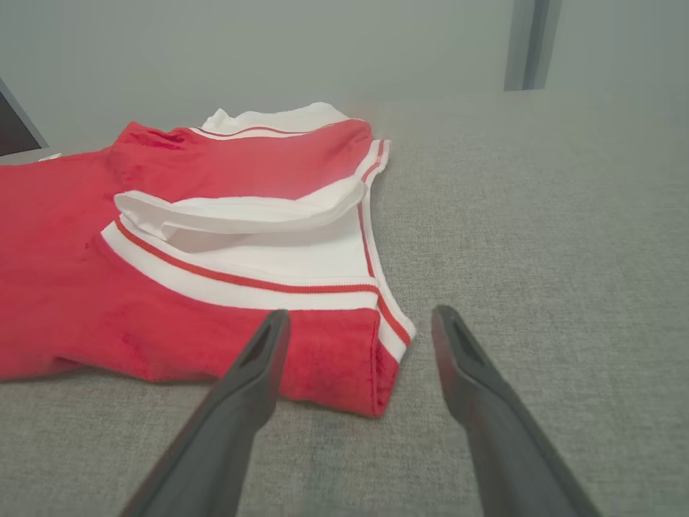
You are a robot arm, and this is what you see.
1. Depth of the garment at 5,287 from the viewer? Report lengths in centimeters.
19
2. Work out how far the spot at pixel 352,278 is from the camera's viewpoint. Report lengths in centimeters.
15
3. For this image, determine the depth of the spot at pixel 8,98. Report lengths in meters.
0.67
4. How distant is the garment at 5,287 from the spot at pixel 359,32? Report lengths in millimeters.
568
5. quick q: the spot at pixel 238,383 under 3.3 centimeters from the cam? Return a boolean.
false
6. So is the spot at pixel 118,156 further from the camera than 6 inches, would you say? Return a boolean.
true
